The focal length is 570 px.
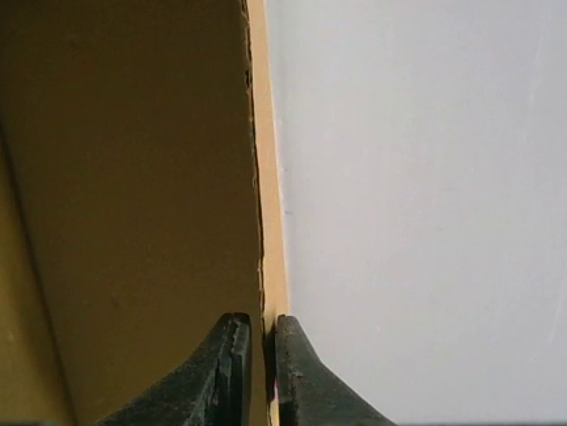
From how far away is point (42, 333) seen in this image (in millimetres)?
204

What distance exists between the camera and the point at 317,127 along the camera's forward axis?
0.571 meters

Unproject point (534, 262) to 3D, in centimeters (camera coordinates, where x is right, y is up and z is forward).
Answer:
(25.7, -5.1, 57.8)

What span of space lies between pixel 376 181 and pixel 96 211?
0.423 m

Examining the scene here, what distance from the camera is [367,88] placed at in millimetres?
543

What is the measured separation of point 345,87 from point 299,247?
186 mm

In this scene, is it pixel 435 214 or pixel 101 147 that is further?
pixel 435 214

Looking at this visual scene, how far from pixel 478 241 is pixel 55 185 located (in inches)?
19.01

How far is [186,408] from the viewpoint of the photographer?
82 millimetres

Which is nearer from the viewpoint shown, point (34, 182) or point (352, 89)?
point (34, 182)

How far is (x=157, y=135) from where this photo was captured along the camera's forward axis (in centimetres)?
17.2

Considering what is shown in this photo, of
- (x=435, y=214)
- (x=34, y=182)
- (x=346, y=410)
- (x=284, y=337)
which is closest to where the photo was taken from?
(x=346, y=410)

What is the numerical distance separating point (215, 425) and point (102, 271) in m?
0.124

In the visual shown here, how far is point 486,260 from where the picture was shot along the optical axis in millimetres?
591

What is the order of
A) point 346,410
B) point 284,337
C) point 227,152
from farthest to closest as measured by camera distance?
point 227,152 > point 284,337 > point 346,410

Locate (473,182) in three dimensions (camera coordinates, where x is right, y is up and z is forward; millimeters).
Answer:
(185, 29, 557)

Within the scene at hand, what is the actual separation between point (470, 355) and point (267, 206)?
577 millimetres

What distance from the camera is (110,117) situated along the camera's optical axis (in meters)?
0.176

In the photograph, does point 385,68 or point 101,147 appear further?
point 385,68

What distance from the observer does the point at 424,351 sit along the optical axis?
26.04 inches

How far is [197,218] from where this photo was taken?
6.94 inches

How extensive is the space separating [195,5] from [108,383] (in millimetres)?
140

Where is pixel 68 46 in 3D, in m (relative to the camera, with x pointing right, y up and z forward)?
(-0.063, 0.049, 0.171)
